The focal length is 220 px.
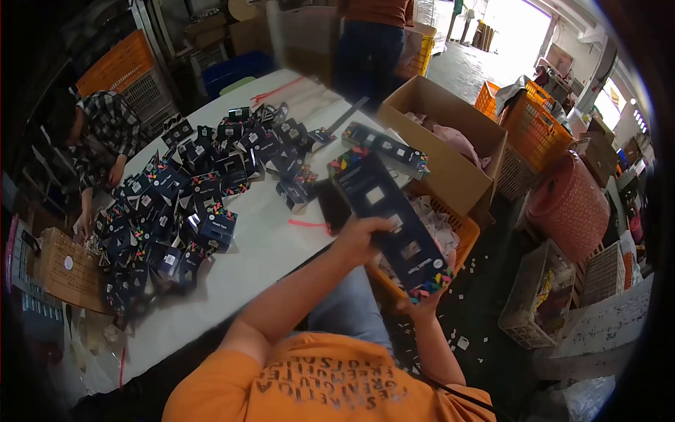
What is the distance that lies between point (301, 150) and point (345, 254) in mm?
400

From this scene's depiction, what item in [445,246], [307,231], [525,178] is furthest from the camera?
[525,178]

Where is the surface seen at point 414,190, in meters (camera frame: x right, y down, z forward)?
(0.431, -0.128, 1.048)

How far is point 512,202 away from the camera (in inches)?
49.55

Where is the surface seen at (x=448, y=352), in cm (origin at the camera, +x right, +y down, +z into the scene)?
(23.8, 27.9, 32.4)

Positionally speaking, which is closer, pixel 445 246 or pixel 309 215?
pixel 309 215

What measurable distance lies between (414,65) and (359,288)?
1433 millimetres

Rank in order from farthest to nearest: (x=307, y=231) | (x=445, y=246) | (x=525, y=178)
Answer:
(x=525, y=178) > (x=445, y=246) > (x=307, y=231)

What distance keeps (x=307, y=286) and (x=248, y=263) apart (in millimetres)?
245

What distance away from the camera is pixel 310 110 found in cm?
75.3

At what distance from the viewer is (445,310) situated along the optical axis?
98.5cm

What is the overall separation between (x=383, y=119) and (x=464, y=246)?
64.2cm

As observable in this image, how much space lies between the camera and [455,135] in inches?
28.32

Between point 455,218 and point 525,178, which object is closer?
point 455,218

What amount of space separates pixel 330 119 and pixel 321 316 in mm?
646

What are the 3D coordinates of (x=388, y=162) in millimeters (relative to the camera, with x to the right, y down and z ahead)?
(169, -156, 609)

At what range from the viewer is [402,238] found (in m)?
0.332

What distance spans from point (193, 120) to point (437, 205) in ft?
4.140

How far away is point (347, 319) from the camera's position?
46.4 cm

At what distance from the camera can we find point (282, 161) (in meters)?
0.596

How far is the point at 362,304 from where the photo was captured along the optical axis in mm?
485

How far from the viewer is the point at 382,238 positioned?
1.111 ft
